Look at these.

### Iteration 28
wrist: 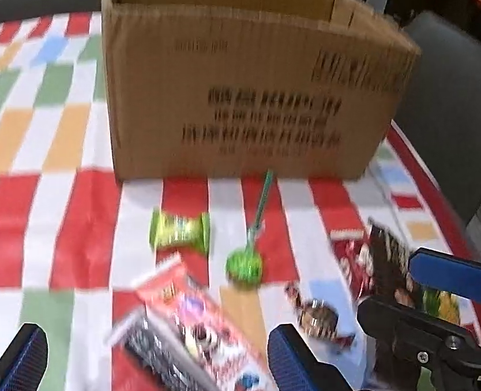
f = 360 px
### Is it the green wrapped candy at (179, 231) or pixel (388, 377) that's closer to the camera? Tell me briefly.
Pixel (388, 377), by the look of it.

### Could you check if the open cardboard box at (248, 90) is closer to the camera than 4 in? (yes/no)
No.

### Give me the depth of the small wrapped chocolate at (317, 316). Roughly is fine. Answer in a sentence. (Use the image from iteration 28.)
I'd estimate 9 in.

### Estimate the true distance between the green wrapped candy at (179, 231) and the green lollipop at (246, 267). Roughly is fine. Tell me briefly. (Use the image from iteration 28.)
Roughly 2 in.


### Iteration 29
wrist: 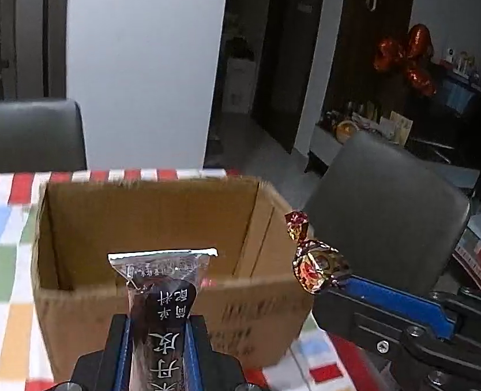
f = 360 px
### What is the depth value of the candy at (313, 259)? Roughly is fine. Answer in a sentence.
It's about 6 in away.

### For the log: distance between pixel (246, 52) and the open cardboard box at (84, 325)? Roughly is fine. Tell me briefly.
Best guess: 143 in.


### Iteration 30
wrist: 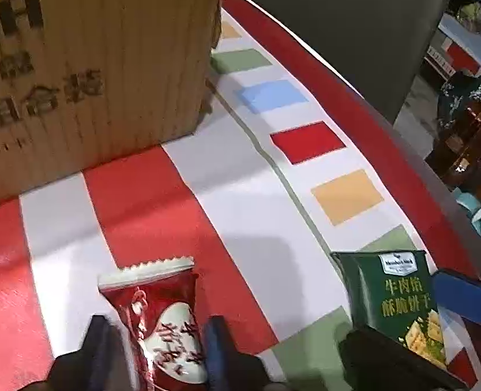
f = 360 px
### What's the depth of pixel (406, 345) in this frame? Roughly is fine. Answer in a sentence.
That's 5 in.

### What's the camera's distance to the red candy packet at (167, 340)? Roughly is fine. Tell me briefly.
Roughly 4 in from the viewpoint.


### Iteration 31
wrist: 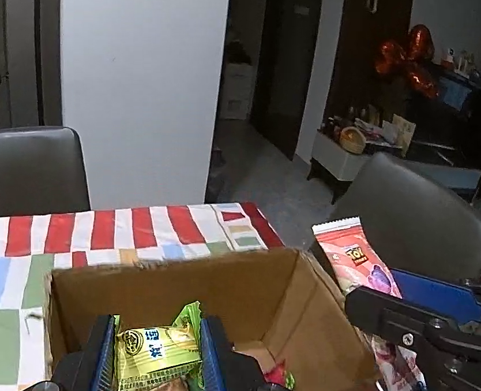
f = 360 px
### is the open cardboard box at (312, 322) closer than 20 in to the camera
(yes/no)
Yes.

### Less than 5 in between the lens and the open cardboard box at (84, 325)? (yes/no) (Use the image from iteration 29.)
No.

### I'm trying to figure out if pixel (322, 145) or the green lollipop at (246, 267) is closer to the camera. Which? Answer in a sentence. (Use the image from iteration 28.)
The nearer one is the green lollipop at (246, 267).

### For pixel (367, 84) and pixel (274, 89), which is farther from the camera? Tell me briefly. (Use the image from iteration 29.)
Pixel (274, 89).

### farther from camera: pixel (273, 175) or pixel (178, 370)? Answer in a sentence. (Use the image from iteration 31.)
I think pixel (273, 175).

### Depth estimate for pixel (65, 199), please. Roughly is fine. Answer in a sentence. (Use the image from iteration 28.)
That's 10 in.

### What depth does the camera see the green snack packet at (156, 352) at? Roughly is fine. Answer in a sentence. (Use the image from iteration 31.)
The depth is 4 in.

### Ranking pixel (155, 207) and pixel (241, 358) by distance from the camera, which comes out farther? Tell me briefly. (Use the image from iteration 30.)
Looks like pixel (155, 207).

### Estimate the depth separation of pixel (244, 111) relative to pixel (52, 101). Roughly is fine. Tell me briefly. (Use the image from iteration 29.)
by 118 in

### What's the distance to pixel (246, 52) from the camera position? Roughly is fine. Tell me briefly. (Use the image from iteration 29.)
Close to 137 in.

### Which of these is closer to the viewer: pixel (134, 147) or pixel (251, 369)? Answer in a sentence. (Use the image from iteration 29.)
Pixel (251, 369) is closest.

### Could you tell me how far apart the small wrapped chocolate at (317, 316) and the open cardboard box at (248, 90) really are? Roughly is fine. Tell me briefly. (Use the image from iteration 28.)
6 in or so.

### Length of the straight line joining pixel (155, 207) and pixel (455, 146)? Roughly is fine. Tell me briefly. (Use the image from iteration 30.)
Straight line: 14 in.

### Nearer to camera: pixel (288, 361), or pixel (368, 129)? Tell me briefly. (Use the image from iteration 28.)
pixel (288, 361)

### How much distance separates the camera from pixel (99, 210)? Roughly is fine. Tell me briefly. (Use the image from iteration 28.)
Roughly 10 in from the viewpoint.

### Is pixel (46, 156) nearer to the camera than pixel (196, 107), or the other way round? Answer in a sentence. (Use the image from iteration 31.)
Pixel (46, 156) is nearer the lens.

